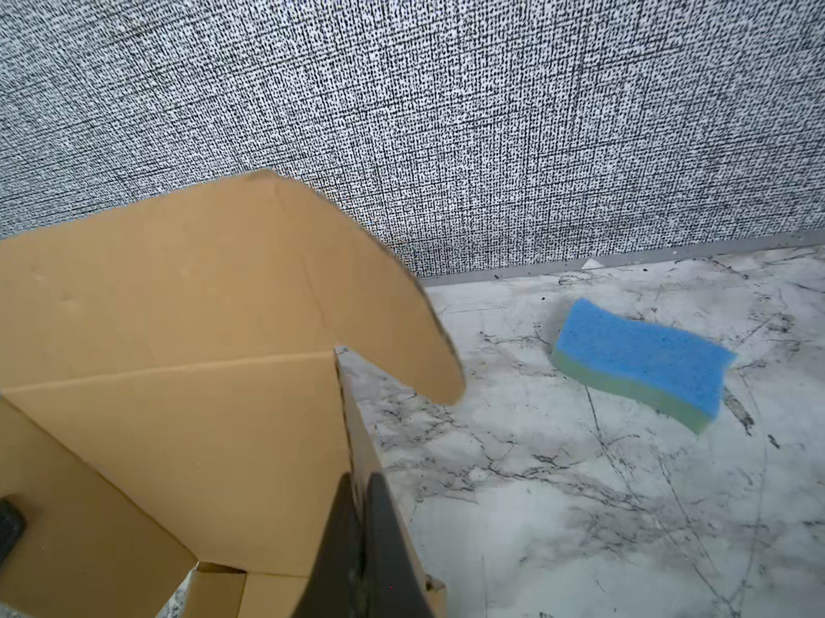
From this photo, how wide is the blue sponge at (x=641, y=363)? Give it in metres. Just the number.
0.061
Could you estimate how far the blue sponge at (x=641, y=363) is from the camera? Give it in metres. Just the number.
0.269
